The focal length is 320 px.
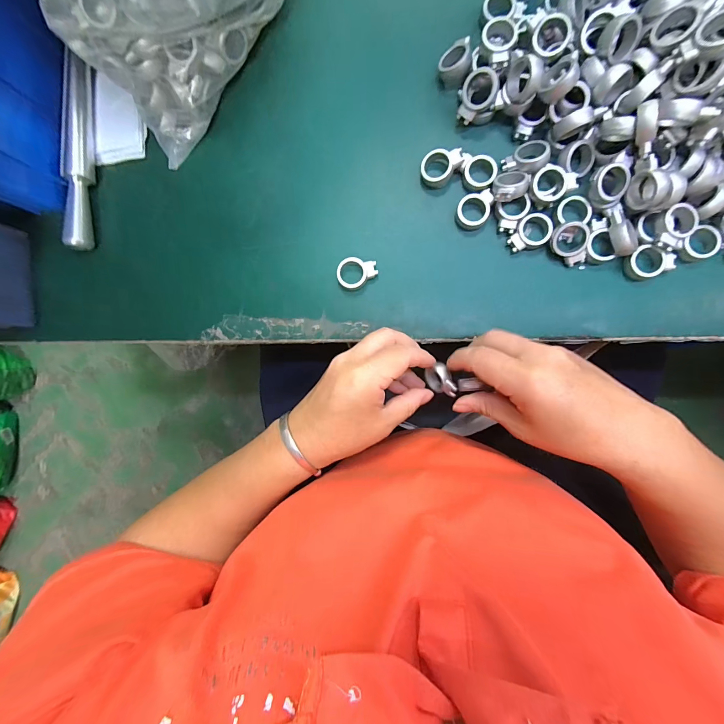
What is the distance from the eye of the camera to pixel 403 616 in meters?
0.15

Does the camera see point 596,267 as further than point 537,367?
Yes

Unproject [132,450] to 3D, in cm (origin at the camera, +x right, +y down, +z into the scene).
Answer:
(-82.5, 31.9, 115.6)

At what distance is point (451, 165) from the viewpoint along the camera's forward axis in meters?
0.26

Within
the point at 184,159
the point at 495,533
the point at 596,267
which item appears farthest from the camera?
the point at 184,159

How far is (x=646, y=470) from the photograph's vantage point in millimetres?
192

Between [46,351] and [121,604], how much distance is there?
134.8 centimetres

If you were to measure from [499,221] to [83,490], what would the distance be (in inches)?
60.57

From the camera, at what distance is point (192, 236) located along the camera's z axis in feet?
0.99

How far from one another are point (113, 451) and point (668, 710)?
145.1 cm

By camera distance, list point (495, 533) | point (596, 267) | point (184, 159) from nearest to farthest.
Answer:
point (495, 533) < point (596, 267) < point (184, 159)

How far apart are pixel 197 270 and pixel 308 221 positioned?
114 mm

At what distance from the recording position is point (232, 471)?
25.1 centimetres

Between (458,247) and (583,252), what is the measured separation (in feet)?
0.31

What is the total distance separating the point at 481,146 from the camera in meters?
0.27

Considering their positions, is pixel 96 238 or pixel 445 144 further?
pixel 96 238

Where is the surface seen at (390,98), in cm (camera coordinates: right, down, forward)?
(2.4, -22.5, 27.4)

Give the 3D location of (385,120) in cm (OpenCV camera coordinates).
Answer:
(2.1, -20.7, 27.6)

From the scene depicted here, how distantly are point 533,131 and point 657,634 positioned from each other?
1.095 ft

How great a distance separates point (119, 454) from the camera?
1.15m

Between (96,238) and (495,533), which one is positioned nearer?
(495,533)

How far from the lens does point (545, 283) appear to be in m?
0.27

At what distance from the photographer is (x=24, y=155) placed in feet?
0.89
